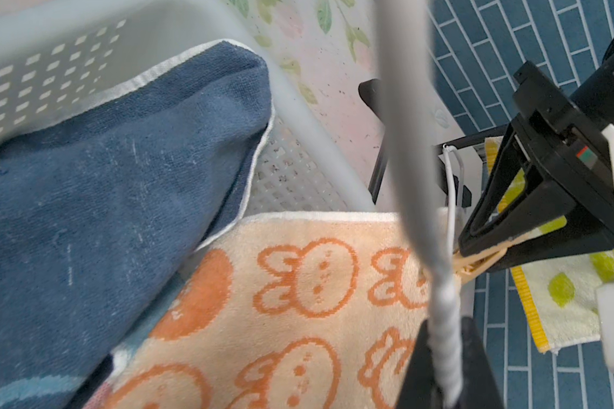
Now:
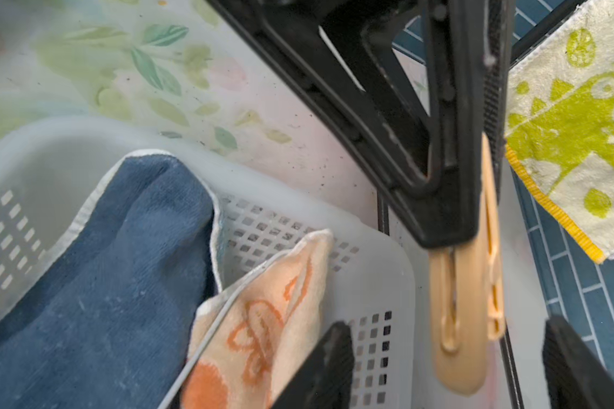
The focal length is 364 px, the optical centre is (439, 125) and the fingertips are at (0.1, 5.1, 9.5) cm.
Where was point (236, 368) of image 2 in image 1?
[249, 283]
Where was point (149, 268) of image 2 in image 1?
[209, 143]
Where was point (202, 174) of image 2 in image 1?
[273, 87]
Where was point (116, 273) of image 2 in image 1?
[176, 135]
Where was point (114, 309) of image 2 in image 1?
[164, 164]
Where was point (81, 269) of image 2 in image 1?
[129, 119]
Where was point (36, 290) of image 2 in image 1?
[80, 119]
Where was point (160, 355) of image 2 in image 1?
[182, 227]
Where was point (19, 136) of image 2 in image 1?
out of view
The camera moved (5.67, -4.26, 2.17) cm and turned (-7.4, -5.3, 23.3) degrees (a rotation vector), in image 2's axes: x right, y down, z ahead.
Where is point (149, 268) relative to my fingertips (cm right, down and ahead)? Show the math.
Same point in image 1: (209, 143)
Lens distortion: small
Corrected for the turn = (209, 143) rotated by (7.4, 5.3, -23.3) degrees = (270, 175)
Disparity in x = 270 − 149 = 121 px
Pixels from centre = 270 − 439 = -169 px
Depth = (focal length × move right − pixels from centre × move ahead) ÷ disparity = (364 × 5.67 − (-169) × 2.17) ÷ 121 = (2063.88 − (-366.73)) ÷ 121 = 2430.61 ÷ 121 = 20.1 cm
Right of the camera ≈ -16.1 cm
Down from the camera ≈ 7.4 cm
From the fingertips = (right, down, depth) − fingertips = (-16.1, 7.4, 20.1) − (0.1, 5.1, 9.5) = (-16.2, 2.3, 10.6) cm
Is that point where the fingertips would close? no
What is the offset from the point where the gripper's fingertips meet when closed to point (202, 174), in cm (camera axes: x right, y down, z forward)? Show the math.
Same point in image 1: (273, 87)
Lens distortion: small
Corrected for the turn = (273, 87) rotated by (7.4, 5.3, -23.3) degrees = (299, 103)
Disparity in x = 299 − 202 = 97 px
Pixels from centre = 299 − 439 = -140 px
Depth = (focal length × move right − pixels from centre × move ahead) ÷ disparity = (364 × 5.67 − (-140) × 2.17) ÷ 97 = (2063.88 − (-303.8)) ÷ 97 = 2367.68 ÷ 97 = 24.4 cm
Right of the camera ≈ -16.0 cm
Down from the camera ≈ 3.0 cm
From the fingertips = (right, down, depth) − fingertips = (-16.0, 3.0, 24.4) − (0.1, 5.1, 9.5) = (-16.1, -2.1, 14.9) cm
Is that point where the fingertips would close? no
